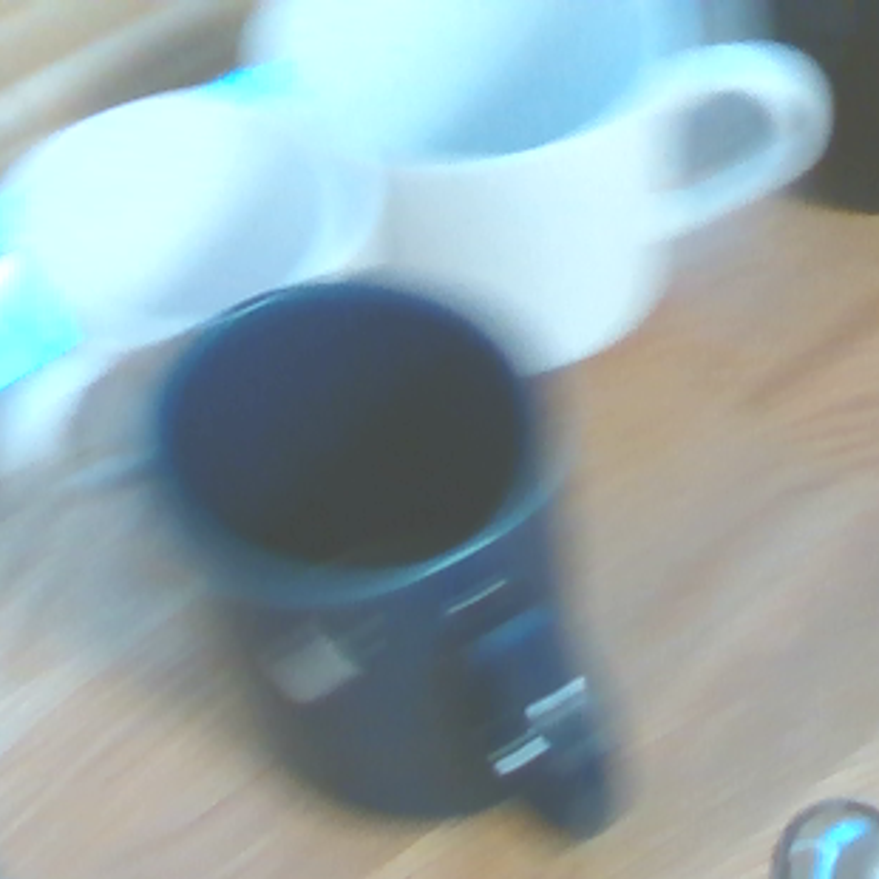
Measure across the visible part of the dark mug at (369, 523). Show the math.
Physical span ≈ 12.6 cm
Edge pixels: (326, 285), (422, 815)
Span in the image = √((422 − 326)² + (815 − 285)²) = 539 px
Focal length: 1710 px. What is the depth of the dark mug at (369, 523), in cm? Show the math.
Distance = focal length × physical span / span in the image = 1710 × 12.6 / 539 = 40.0 cm
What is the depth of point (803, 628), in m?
0.444
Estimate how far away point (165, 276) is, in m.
0.500
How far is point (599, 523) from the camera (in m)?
0.470
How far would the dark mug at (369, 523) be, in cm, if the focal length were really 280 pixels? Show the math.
Distance = focal length × physical span / span in the image = 280 × 12.6 / 539 = 6.5 cm
